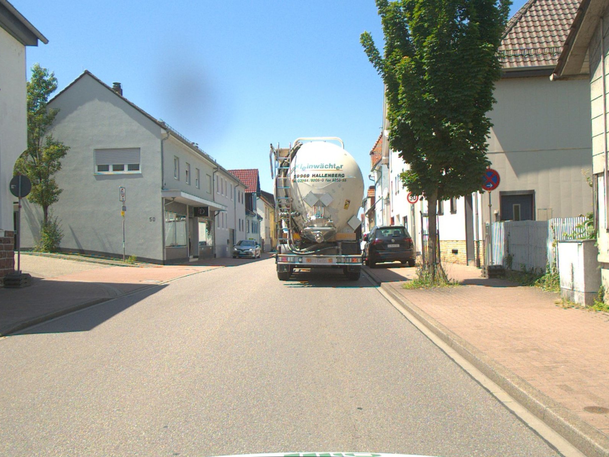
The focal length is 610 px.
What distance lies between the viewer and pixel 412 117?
14.2m

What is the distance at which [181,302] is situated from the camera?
13.4m

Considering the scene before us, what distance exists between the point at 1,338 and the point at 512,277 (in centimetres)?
1171

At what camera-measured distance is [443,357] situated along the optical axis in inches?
285

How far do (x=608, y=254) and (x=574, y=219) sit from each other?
2370 mm

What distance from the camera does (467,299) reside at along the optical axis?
38.7 ft

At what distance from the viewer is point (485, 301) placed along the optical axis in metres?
11.3

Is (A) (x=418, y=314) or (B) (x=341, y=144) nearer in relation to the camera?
(A) (x=418, y=314)

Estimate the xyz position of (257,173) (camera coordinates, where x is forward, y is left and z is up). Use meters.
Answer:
(74.94, 5.72, 6.45)

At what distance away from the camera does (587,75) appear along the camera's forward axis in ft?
34.9

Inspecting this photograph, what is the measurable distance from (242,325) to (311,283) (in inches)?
314

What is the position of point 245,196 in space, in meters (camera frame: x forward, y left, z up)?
(72.60, 6.95, 3.57)

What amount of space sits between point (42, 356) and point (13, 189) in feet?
34.0

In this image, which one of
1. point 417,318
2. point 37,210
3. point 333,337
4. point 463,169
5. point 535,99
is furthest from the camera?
point 37,210

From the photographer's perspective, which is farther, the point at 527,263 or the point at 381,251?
the point at 381,251

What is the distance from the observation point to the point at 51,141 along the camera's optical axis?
1181 inches

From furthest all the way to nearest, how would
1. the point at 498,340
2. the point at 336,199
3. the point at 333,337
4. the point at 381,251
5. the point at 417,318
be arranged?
the point at 381,251, the point at 336,199, the point at 417,318, the point at 333,337, the point at 498,340

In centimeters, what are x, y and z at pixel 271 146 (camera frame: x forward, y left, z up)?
(1609, 85, 206)

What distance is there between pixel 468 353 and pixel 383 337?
1.44 meters

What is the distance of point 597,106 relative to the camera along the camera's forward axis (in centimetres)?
989

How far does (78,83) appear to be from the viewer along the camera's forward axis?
31894 mm

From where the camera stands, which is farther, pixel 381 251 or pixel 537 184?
pixel 381 251

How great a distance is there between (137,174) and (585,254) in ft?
83.5
